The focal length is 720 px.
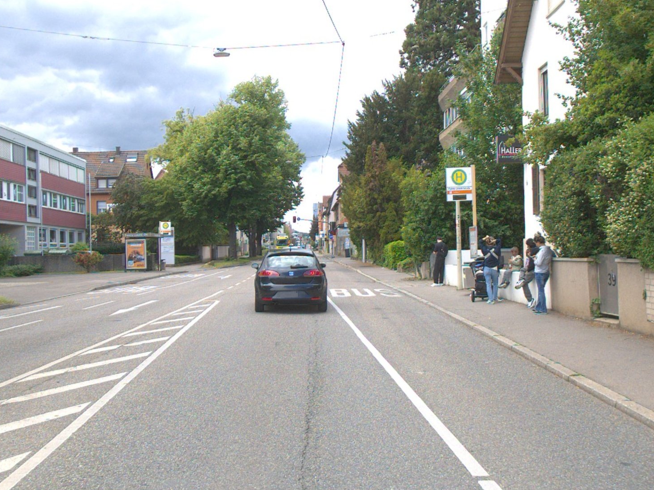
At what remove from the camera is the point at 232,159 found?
65.7m

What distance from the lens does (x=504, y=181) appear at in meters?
31.5

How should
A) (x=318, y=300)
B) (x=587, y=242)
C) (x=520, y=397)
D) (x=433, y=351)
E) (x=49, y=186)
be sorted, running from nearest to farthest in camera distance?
(x=520, y=397) < (x=433, y=351) < (x=587, y=242) < (x=318, y=300) < (x=49, y=186)

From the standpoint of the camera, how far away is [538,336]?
36.5ft

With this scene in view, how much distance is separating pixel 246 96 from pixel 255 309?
54135mm

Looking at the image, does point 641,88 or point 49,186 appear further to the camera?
point 49,186

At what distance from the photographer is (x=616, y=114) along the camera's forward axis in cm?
1294

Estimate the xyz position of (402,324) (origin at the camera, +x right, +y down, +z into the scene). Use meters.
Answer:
(1.41, 1.42, 13.62)

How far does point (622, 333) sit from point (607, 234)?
5.18 ft

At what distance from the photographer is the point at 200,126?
232 ft

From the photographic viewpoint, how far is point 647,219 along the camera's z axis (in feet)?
34.4

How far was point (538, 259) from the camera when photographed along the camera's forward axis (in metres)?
14.7

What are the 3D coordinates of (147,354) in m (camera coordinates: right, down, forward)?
(-2.40, 1.41, 9.62)

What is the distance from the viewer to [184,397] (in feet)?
22.5

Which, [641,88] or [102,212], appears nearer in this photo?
[641,88]

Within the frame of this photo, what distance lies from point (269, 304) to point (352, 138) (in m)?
38.6

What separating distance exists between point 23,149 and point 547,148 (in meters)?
53.8

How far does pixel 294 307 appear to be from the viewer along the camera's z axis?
17.2m

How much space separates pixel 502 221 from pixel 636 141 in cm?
2111

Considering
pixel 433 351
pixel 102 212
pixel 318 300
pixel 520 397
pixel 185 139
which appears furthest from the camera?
pixel 102 212

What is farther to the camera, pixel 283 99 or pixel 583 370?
pixel 283 99

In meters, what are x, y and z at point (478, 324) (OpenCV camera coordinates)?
(2.79, 1.39, 13.40)

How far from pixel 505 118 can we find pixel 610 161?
891 inches
